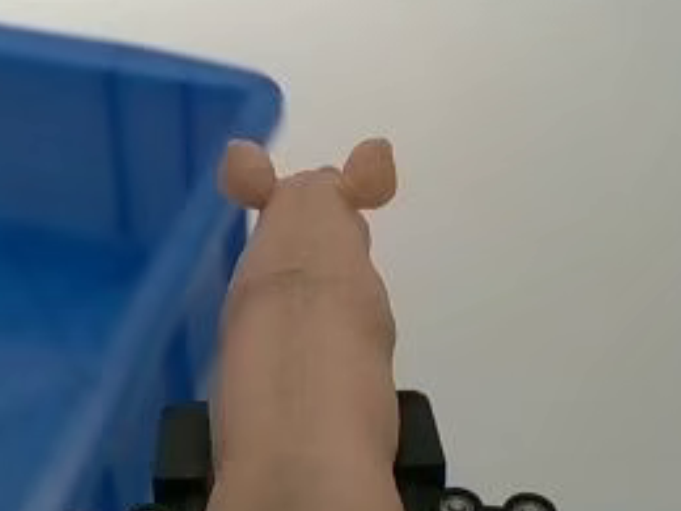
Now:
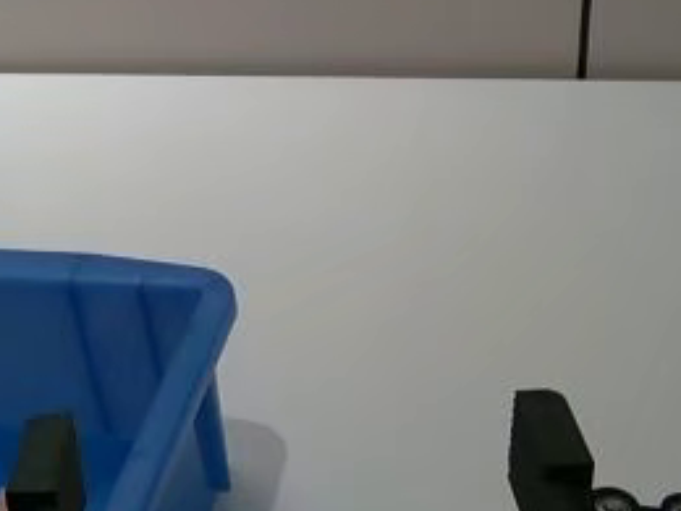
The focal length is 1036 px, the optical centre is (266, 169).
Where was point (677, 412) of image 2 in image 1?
out of view
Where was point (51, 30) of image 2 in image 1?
out of view
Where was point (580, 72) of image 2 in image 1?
out of view
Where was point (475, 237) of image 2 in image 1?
[514, 99]
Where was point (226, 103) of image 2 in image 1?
out of view
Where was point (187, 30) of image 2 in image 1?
out of view
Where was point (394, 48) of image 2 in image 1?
out of view
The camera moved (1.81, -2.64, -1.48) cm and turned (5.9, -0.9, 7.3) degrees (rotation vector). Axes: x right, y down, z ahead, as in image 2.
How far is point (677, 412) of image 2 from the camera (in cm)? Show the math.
Match in image 1: out of view, so can't triangulate
Depth ≈ 33.9 cm
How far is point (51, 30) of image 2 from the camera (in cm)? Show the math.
Match in image 1: out of view, so can't triangulate
Depth ≈ 58.4 cm
